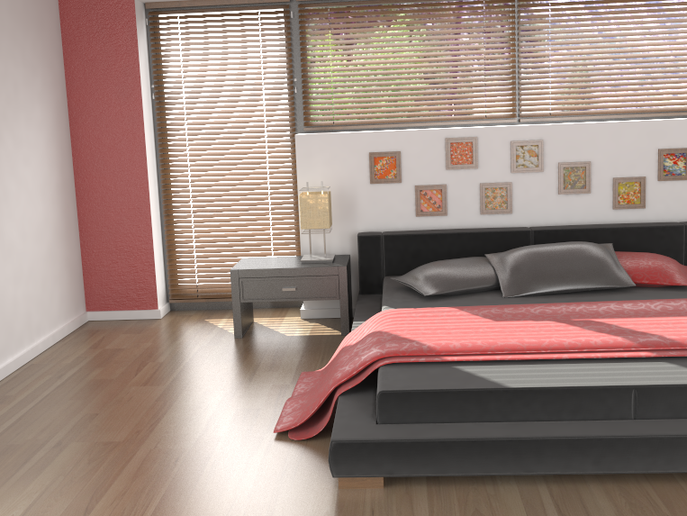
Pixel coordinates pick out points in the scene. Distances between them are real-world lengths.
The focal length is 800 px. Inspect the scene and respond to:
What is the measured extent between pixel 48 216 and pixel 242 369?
1.66 m

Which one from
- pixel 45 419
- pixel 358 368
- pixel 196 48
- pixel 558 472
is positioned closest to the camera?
pixel 558 472

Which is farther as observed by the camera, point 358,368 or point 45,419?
point 45,419

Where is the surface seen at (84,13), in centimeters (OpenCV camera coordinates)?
(-167, -157, 510)

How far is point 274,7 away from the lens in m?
5.19

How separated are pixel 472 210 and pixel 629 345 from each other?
201 centimetres

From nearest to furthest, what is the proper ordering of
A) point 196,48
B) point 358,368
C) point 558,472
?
point 558,472 < point 358,368 < point 196,48

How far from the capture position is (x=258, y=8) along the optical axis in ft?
17.2

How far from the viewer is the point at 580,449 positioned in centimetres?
275

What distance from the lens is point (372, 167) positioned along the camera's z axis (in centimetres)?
506

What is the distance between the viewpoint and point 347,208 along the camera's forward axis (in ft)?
16.8

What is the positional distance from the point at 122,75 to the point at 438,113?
2.08 m

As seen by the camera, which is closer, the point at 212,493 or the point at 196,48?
the point at 212,493

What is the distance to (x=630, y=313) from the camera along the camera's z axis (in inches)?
147

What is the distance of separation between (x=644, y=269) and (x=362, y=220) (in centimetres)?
173

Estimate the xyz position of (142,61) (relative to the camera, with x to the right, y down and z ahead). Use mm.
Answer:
(-1318, -1289, 5206)

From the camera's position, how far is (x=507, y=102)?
17.3 ft

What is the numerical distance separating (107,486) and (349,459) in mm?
908

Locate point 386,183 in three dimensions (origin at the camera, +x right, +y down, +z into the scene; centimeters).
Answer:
(28, -48, 507)

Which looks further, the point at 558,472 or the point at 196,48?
the point at 196,48

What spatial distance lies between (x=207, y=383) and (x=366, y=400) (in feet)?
3.83

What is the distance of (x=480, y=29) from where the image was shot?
515cm

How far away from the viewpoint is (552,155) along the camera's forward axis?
196 inches
